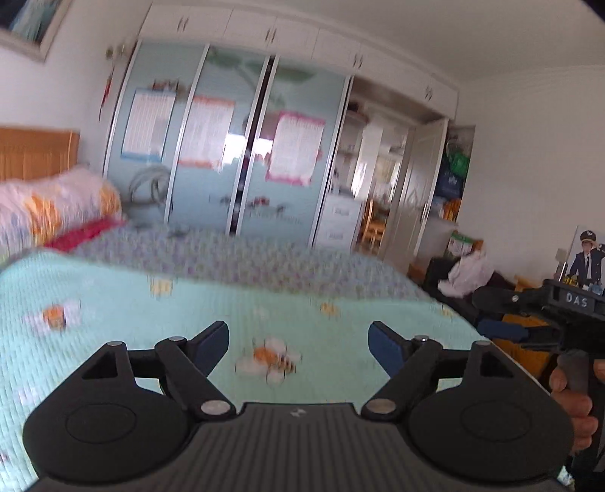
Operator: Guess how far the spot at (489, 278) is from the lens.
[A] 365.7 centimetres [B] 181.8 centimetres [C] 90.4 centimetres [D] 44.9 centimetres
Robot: [B]
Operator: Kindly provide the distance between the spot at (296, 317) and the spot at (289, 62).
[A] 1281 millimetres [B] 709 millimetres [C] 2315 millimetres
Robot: [C]
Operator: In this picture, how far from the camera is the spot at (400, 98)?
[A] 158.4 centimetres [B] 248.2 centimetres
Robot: [B]
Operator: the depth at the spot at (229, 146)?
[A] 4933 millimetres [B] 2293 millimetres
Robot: [B]
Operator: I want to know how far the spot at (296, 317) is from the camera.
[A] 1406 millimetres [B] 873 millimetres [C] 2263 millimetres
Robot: [B]
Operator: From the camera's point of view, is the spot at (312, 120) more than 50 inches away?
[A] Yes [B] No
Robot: [A]
